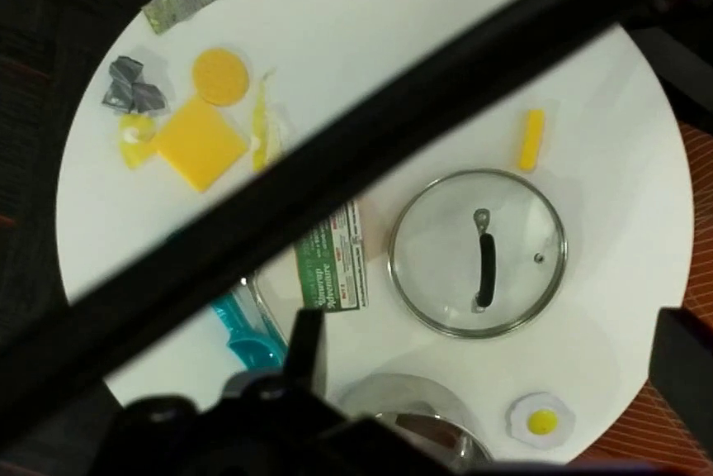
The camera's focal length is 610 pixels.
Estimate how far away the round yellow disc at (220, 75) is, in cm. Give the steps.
True span ≈ 4.8 cm
Edge pixels: (220, 48), (220, 105)
Span in the image = 105 - 48 = 57 px
Distance = focal length · true span / span in the image = 610 · 4.8 / 57 = 51.4 cm
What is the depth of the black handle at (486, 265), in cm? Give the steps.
True span ≈ 6.6 cm
Edge pixels: (484, 307), (489, 234)
Span in the image = √((489 - 484)² + (307 - 234)²) = 73 px
Distance = focal length · true span / span in the image = 610 · 6.6 / 73 = 55.2 cm
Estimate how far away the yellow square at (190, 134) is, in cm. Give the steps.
True span ≈ 6.5 cm
Edge pixels: (172, 115), (225, 170)
Span in the image = √((225 - 172)² + (170 - 115)²) = 76 px
Distance = focal length · true span / span in the image = 610 · 6.5 / 76 = 52.2 cm
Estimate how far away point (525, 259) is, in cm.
58.2
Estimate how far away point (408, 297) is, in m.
0.591
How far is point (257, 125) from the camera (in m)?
0.543
